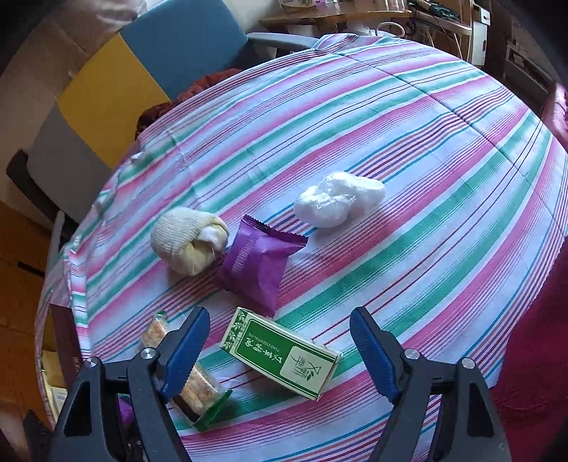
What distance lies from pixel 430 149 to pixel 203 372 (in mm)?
285

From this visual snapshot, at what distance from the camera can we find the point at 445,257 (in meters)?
0.13

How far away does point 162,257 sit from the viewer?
0.17m

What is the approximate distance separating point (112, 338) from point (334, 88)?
439 mm

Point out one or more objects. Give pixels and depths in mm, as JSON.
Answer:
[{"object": "long cracker pack", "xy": [193, 387], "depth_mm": 134}, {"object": "green box", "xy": [284, 355], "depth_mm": 113}]

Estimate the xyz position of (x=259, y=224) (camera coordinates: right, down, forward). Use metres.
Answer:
(-0.015, -0.017, 0.159)

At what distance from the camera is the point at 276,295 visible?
0.15 metres

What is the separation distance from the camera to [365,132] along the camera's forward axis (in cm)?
19.1

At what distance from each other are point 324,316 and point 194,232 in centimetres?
11.3

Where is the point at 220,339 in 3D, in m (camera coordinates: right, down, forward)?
(-0.047, 0.074, 0.161)

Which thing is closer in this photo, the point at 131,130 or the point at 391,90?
the point at 391,90

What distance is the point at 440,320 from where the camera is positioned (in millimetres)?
112

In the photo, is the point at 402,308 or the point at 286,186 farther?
the point at 286,186

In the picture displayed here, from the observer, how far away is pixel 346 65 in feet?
0.82

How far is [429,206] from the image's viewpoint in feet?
0.47

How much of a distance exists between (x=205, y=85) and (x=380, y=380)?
26.11 inches

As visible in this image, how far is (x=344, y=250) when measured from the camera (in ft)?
0.51

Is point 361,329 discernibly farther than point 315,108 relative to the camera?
No
